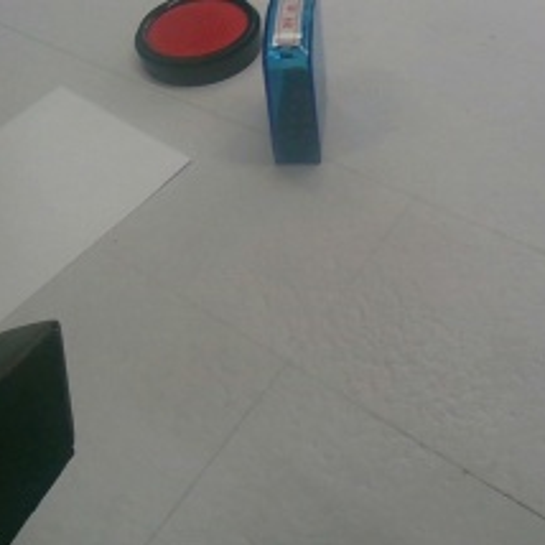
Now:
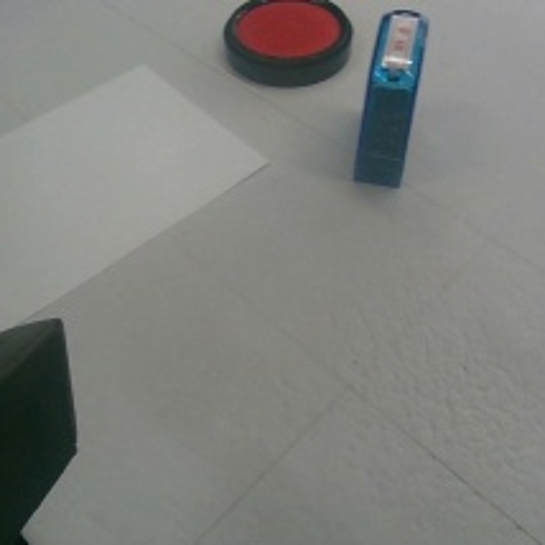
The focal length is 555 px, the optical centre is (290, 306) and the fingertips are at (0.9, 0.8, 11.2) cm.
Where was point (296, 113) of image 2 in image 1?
[214, 108]
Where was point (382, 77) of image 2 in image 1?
[276, 55]
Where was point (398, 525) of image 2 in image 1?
[347, 488]
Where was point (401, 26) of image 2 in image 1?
[288, 4]
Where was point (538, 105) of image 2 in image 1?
[449, 62]
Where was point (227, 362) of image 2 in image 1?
[167, 358]
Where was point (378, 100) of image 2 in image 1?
[277, 80]
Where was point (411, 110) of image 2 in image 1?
[312, 85]
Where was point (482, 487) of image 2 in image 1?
[426, 438]
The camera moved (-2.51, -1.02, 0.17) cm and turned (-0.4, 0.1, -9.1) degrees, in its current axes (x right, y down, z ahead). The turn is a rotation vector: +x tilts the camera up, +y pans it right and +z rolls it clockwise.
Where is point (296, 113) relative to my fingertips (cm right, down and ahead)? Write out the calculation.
Match in image 1: (214, 108)
Lens distortion: small
With the camera's turn undone = (214, 108) rotated by (0.4, -0.1, 9.1) degrees = (245, 94)
Disparity in x = 245 - 296 = -51 px
Pixels from centre = 245 - 290 = -45 px
Depth = (focal length * move right - pixels from centre * move ahead) / disparity = (555 * (-2.51) - (-45) * 0.17) / (-51) = (-1393.05 - (-7.65)) / (-51) = -1385.4 / (-51) = 27.2 cm
Right of the camera = (x - centre x) * depth / focal length = (296 - 290) * 27.2 / 555 = 0.3 cm
Down from the camera = (y - centre y) * depth / focal length = (113 - 306) * 27.2 / 555 = -9.5 cm
Offset = (right, down, depth) - fingertips = (0.3, -9.5, 27.2) - (0.9, 0.8, 11.2) = (-0.6, -10.3, 16.0) cm
Between the fingers? no
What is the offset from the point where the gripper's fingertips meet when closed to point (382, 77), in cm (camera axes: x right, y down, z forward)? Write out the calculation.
Match in image 1: (276, 55)
Lens distortion: small
With the camera's turn undone = (276, 55) rotated by (0.4, -0.1, 9.1) degrees = (315, 51)
Disparity in x = 315 - 382 = -67 px
Pixels from centre = 315 - 290 = 25 px
Depth = (focal length * move right - pixels from centre * move ahead) / disparity = (555 * (-2.51) - 25 * 0.17) / (-67) = (-1393.05 - 4.25) / (-67) = -1397.3 / (-67) = 20.9 cm
Right of the camera = (x - centre x) * depth / focal length = (382 - 290) * 20.9 / 555 = 3.5 cm
Down from the camera = (y - centre y) * depth / focal length = (77 - 306) * 20.9 / 555 = -8.6 cm
Offset = (right, down, depth) - fingertips = (3.5, -8.6, 20.9) - (0.9, 0.8, 11.2) = (2.6, -9.4, 9.7) cm
Between the fingers? no
